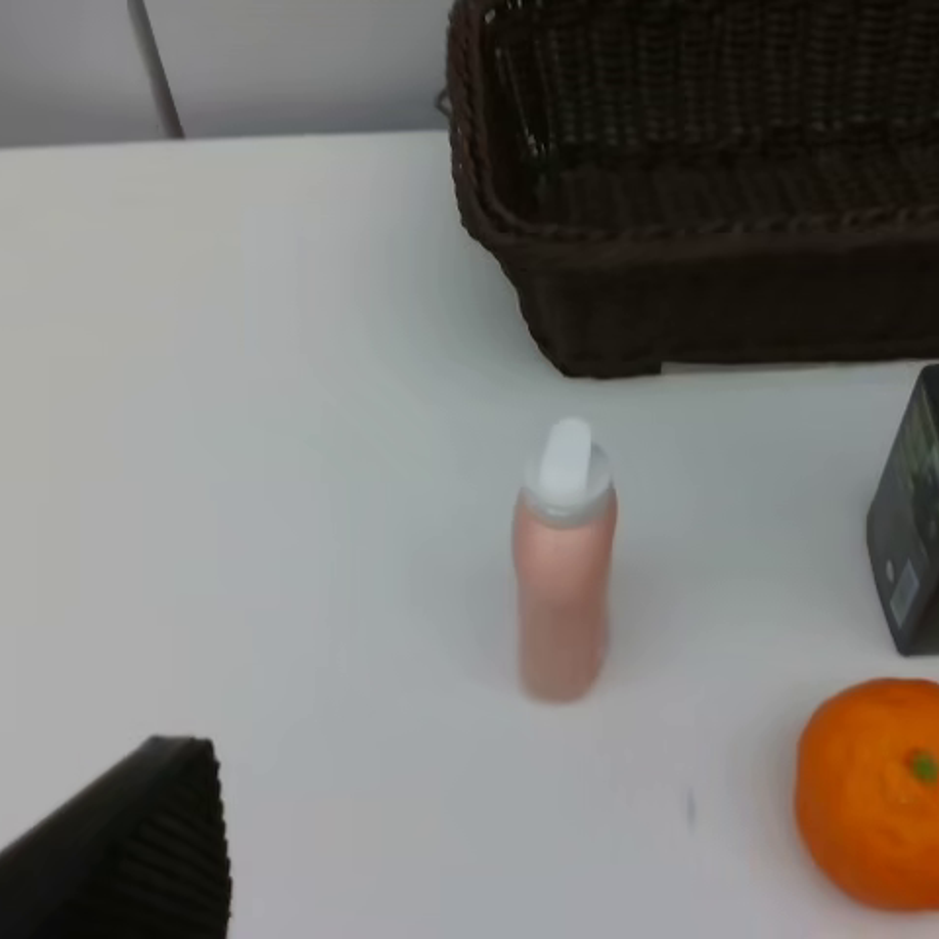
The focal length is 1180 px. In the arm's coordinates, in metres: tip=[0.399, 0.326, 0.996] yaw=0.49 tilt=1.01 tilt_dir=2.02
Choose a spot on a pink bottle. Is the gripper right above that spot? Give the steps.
Pink bottle: at (566, 568)
Spot straight below the gripper: below the image
Gap right in the image ≈ 0.008 m
Gap up in the image ≈ 0.134 m
Image right, in the arm's axes = (cos(yaw), sin(yaw)) = (cos(0.49), sin(0.49)) = (0.882, 0.471)
Image up, in the arm's axes = (-sin(yaw), cos(yaw)) = (-0.471, 0.882)
Move = gap right × image right + gap up × image up = 0.008 × (0.882, 0.471) + 0.134 × (-0.471, 0.882) = (-0.056, 0.122) m
New position = tip + move = (0.399, 0.326) + (-0.056, 0.122) = (0.343, 0.448) m
Length of the move = √((-0.056)² + 0.122²) = 0.134 m
Lined up (within 0.02 m)? 0.134 ≥ 0.02, so no
